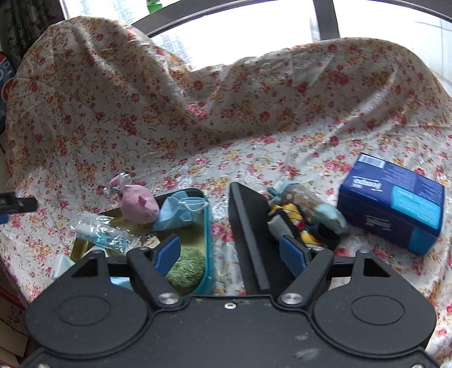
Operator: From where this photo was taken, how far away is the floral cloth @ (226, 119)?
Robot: I'd say 49.3 cm.
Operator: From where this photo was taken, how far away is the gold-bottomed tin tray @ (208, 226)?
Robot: I'd say 29.5 cm.
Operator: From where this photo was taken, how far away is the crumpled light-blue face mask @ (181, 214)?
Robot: I'd say 30.3 cm.
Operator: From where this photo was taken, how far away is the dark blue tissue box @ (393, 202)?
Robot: I'd say 19.3 cm.
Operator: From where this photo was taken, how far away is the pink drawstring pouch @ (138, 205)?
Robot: I'd say 30.0 cm.
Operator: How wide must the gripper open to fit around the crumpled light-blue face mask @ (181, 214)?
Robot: I'd estimate 5.2 cm.
